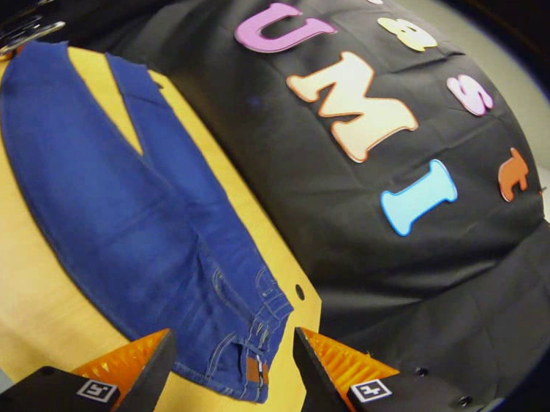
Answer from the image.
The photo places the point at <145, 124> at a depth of 39.6 cm.
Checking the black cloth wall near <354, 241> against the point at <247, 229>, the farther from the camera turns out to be the black cloth wall near <354, 241>.
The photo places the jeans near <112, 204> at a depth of 23.4 cm.
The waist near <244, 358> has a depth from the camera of 26.2 cm.
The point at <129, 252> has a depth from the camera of 22.2 cm.
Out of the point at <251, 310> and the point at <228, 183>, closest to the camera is the point at <251, 310>.
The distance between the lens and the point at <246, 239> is 51.6 cm.
